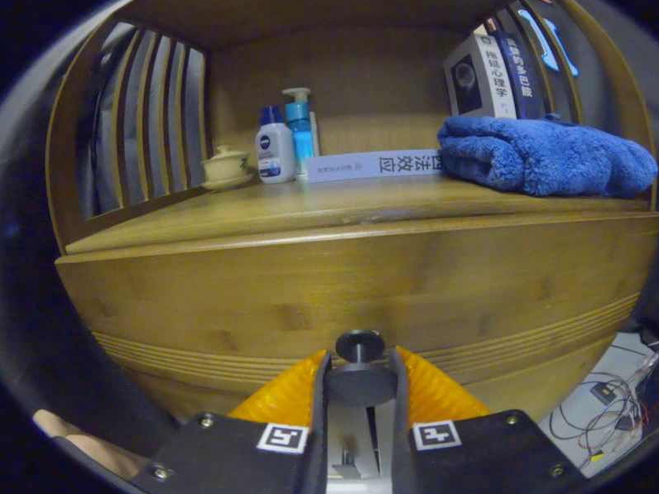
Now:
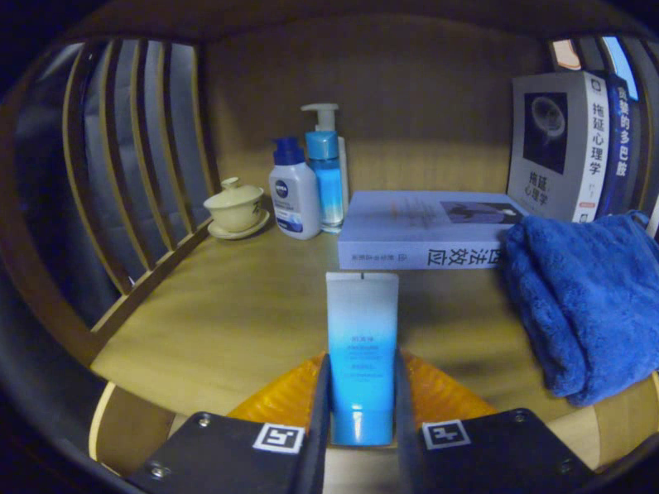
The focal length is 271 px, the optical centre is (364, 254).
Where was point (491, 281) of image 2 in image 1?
[437, 179]
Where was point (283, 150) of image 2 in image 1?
[268, 114]
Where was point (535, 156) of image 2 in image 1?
[466, 109]
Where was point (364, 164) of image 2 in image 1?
[332, 135]
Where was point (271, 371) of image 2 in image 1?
[238, 208]
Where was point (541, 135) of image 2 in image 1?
[464, 90]
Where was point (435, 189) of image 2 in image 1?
[391, 148]
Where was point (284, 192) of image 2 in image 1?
[267, 144]
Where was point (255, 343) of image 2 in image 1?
[229, 205]
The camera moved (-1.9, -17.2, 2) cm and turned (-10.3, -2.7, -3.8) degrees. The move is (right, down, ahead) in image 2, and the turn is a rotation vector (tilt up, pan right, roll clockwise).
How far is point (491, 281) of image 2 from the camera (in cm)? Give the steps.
In image 1: (437, 179)
Lens distortion: too large to triangulate
Depth by eye: about 23.6 cm
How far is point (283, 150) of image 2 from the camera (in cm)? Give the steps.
In image 1: (268, 114)
Lens distortion: too large to triangulate
Depth by eye: about 27.3 cm
